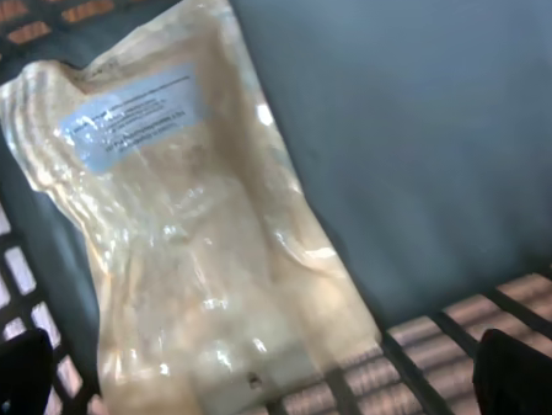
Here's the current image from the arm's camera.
### Estimate the distance from the camera to the surface at <378, 124>.
247 millimeters

### Estimate the distance from the camera to the surface at <269, 121>.
234 millimeters

### Estimate the distance from the camera to the surface at <250, 187>.
231 millimeters

### Estimate the distance from the camera to the surface at <521, 262>.
256 millimeters

### Estimate the distance from the camera to the surface at <456, 163>.
252 millimeters

### Estimate the distance from the camera to the surface at <89, 47>.
227 millimeters

### How far does the surface at <535, 259> lie from the point of view of this shot?
256 millimeters

